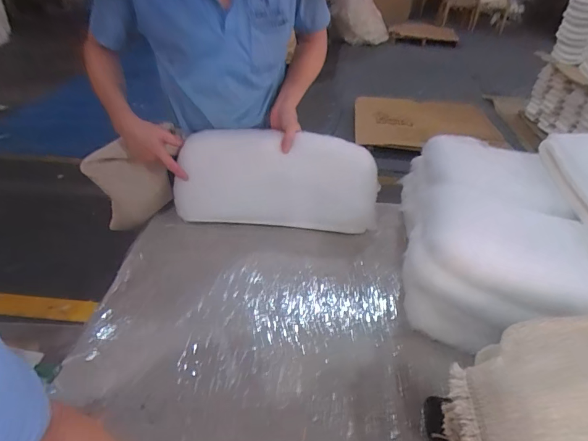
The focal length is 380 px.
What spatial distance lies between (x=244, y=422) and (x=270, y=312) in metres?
0.216

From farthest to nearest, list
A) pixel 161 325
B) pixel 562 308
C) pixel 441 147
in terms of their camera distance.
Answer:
1. pixel 441 147
2. pixel 161 325
3. pixel 562 308

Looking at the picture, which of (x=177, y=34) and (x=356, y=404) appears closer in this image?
(x=356, y=404)

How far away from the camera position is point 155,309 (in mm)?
747

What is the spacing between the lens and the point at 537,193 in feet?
2.331

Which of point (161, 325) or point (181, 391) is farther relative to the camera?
point (161, 325)

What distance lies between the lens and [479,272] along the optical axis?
0.572 m

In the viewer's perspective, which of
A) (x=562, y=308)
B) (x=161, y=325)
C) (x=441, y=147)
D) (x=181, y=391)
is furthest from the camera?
(x=441, y=147)

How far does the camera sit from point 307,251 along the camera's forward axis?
0.901m

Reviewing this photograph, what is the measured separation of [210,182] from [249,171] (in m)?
0.097

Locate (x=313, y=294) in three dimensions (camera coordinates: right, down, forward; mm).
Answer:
(40, 150, 774)

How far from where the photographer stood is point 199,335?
711 millimetres

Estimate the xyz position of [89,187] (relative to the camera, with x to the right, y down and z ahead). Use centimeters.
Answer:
(-121.1, -19.6, 225.1)

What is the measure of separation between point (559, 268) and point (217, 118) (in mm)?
754

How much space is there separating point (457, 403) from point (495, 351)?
3.66 inches

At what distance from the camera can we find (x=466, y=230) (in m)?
0.599

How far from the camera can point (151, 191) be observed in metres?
0.925

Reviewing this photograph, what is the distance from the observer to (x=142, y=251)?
86.5 centimetres

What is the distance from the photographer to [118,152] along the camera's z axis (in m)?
0.867

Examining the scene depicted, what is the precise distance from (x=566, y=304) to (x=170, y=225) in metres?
0.808

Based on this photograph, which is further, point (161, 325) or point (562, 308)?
point (161, 325)

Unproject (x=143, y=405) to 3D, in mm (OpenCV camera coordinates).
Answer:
(-232, 286, 586)

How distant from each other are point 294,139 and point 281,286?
345 millimetres
